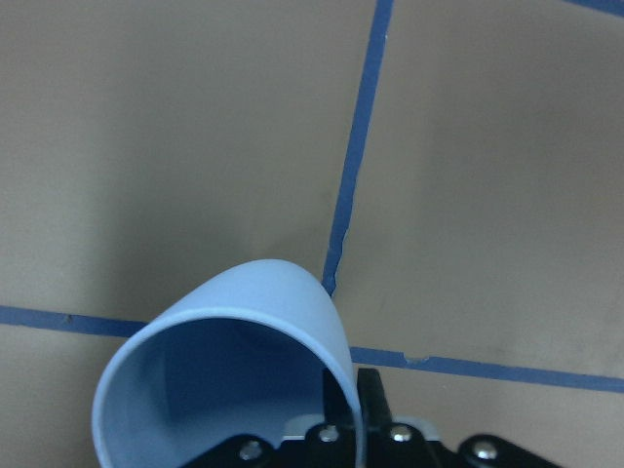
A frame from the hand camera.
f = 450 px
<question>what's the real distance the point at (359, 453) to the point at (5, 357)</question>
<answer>About 21.9 cm apart.</answer>
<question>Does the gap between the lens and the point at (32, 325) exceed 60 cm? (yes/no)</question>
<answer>No.</answer>
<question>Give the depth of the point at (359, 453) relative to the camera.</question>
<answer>11.7 cm, roughly.</answer>
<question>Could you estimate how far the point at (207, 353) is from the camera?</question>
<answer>It's 18.9 cm away.</answer>
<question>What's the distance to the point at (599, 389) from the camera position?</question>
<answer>Roughly 30.0 cm from the viewpoint.</answer>
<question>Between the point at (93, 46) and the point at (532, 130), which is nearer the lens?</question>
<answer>The point at (93, 46), I think.</answer>
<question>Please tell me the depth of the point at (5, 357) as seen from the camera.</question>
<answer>Roughly 24.4 cm from the viewpoint.</answer>
